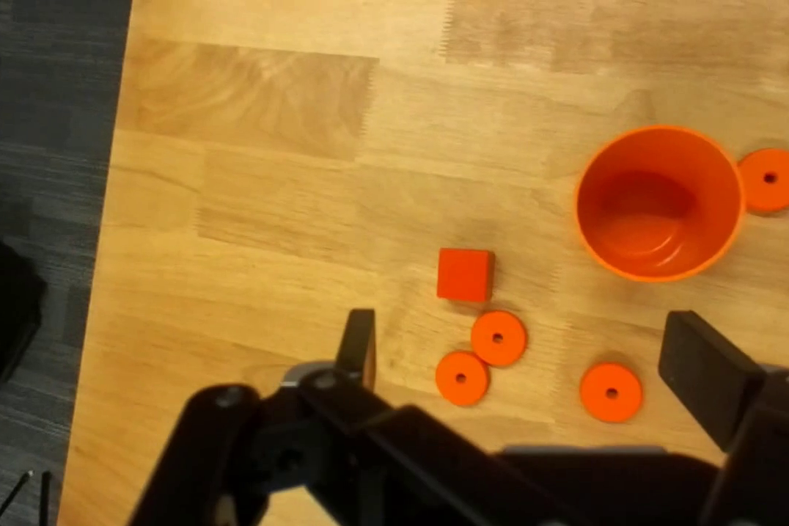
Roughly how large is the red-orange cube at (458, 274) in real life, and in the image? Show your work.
Physical size ≈ 3.5 cm
Edges: (438, 273), (492, 277)
Size in pixels = sqrt((492 - 438)^2 + (277 - 273)^2) = 54 px
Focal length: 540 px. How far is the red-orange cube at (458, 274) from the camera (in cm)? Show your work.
Depth = focal length * physical size / size in pixels = 540 * 3.5 / 54 = 35.0 cm
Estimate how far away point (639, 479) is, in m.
0.09
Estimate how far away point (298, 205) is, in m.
0.41
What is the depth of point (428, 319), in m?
0.38
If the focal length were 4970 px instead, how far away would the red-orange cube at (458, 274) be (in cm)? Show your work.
Depth = focal length * physical size / size in pixels = 4970 * 3.5 / 54 = 322.1 cm
